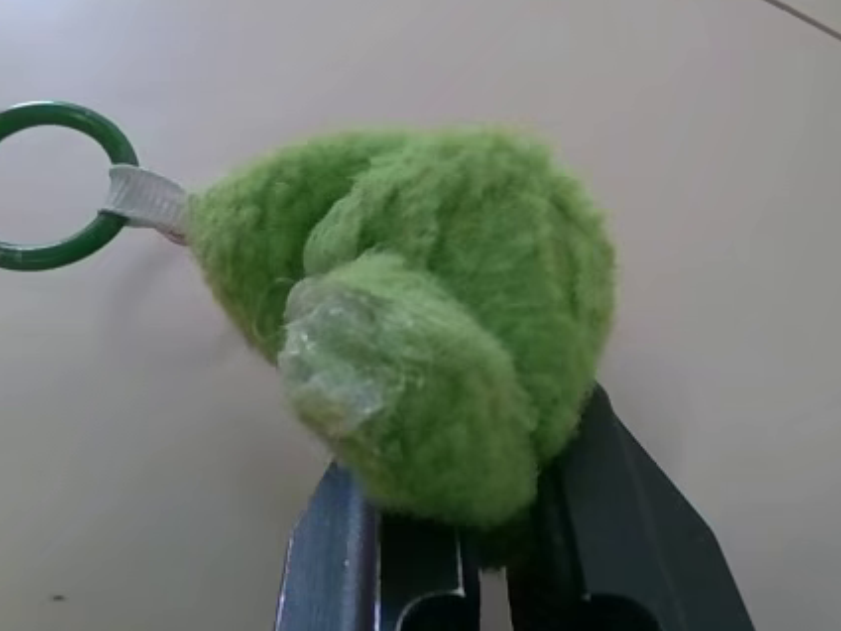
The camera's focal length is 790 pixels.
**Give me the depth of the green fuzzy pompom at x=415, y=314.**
0.063 m

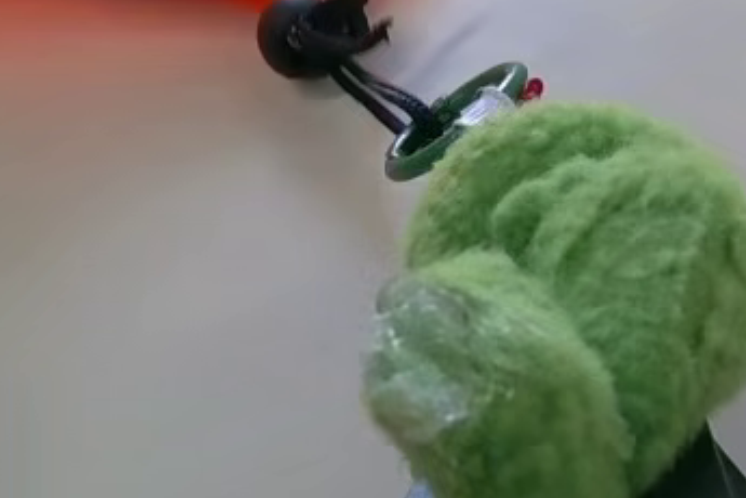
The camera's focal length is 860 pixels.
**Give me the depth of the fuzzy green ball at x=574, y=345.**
0.066 m

